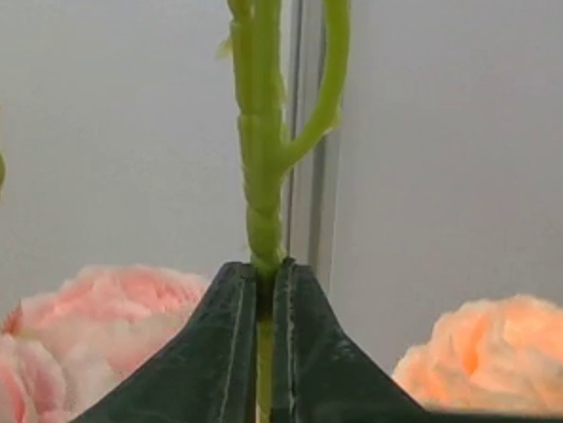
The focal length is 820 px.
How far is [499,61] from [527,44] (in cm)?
1.8

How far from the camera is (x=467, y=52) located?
464 mm

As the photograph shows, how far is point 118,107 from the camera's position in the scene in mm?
529

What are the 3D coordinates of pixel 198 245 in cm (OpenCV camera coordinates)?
(-6.0, 2.4, 58.2)

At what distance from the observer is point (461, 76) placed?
1.537 ft

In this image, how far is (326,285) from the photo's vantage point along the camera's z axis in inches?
22.77

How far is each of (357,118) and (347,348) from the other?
1.386ft

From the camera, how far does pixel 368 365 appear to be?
0.322 feet

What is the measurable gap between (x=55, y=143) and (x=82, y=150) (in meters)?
0.018

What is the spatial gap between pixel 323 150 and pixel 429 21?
121 mm

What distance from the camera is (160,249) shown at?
0.573 metres

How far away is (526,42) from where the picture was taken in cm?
45.1

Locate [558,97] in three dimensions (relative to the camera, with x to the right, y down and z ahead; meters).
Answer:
(0.154, -0.063, 0.453)

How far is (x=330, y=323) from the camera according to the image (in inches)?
4.49

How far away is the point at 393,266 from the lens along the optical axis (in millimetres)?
517

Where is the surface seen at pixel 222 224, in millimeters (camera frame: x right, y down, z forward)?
(-42, 9, 584)
